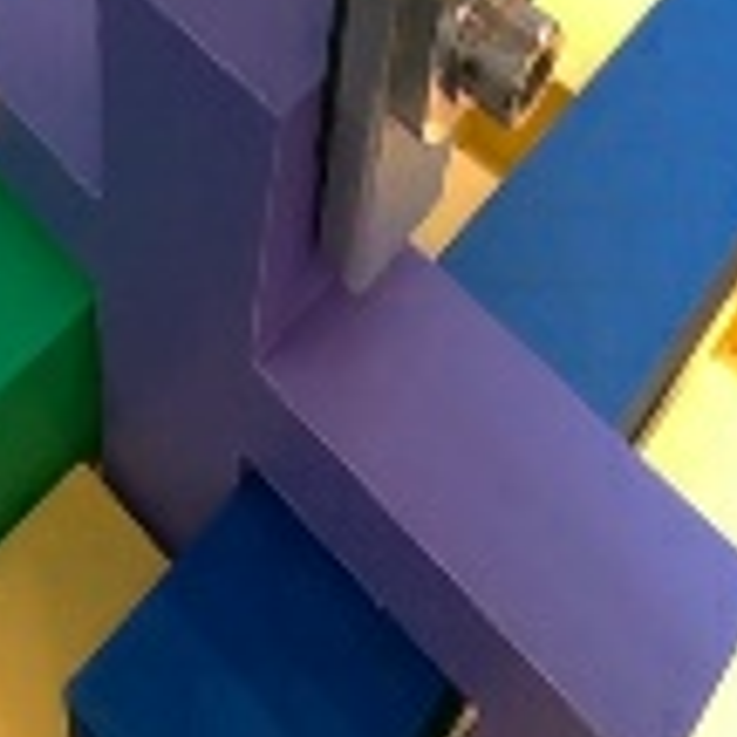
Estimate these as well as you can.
The depth of the surface at (678, 617) is 138 millimeters.
When the surface at (44, 139) and the surface at (296, 174) are compared by distance to the camera, the closer is the surface at (296, 174).
The surface at (71, 378) is at a depth of 177 millimeters.
